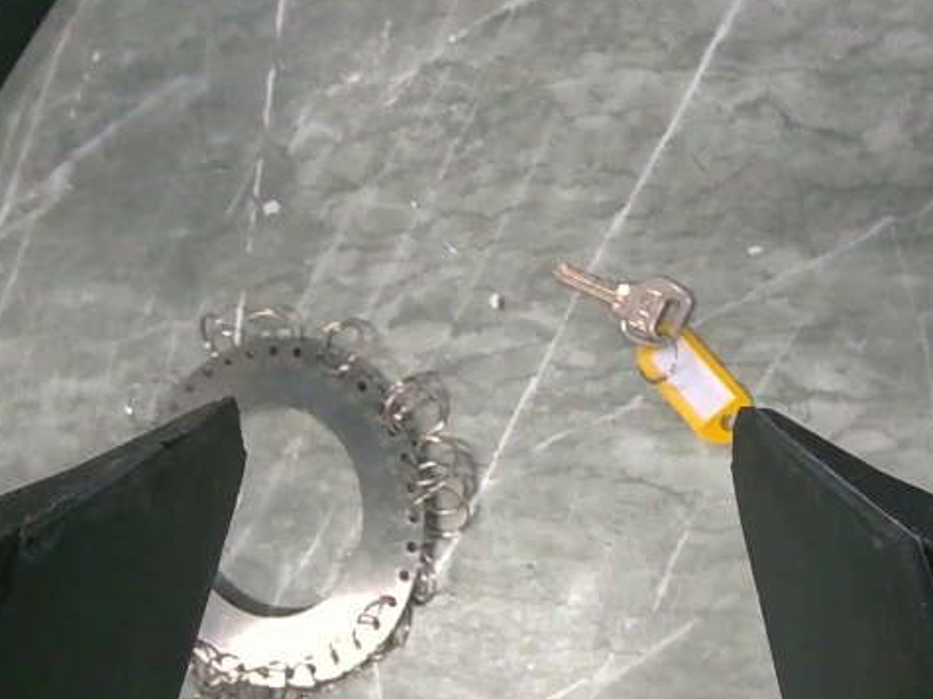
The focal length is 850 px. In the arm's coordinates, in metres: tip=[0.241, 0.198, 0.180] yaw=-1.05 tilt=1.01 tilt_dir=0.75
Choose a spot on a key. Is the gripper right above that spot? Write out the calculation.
Key: at (633, 303)
Spot straight below the gripper: (666, 411)
Gap right in the picture ~ -0.011 m
Gap up in the picture ~ 0.040 m
Picture right, in the arm's axes = (cos(yaw), sin(yaw)) = (cos(-1.05), sin(-1.05)) = (0.498, -0.867)
Picture up, in the arm's axes = (-sin(yaw), cos(yaw)) = (0.867, 0.498)
Move = gap right * picture right + gap up * picture up = -0.011 * (0.498, -0.867) + 0.040 * (0.867, 0.498) = (0.029, 0.029) m
Target = tip + move = (0.241, 0.198) + (0.029, 0.029) = (0.270, 0.227) m
Distance to move = sqrt(0.029**2 + 0.029**2) = 0.041 m
Lined up (within 0.02 m)? 0.041 >= 0.02, so no
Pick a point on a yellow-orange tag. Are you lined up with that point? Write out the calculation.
Yellow-orange tag: at (694, 383)
Spot straight below the gripper: (666, 411)
Gap right in the picture ~ 0.011 m
Gap up in the picture ~ 0.010 m
Picture right, in the arm's axes = (cos(yaw), sin(yaw)) = (cos(-1.05), sin(-1.05)) = (0.498, -0.867)
Picture up, in the arm's axes = (-sin(yaw), cos(yaw)) = (0.867, 0.498)
Move = gap right * picture right + gap up * picture up = 0.011 * (0.498, -0.867) + 0.010 * (0.867, 0.498) = (0.014, -0.005) m
Target = tip + move = (0.241, 0.198) + (0.014, -0.005) = (0.255, 0.193) m
Distance to move = sqrt(0.014**2 + (-0.005)**2) = 0.015 m
Lined up (within 0.02 m)? 0.015 < 0.02, so yes
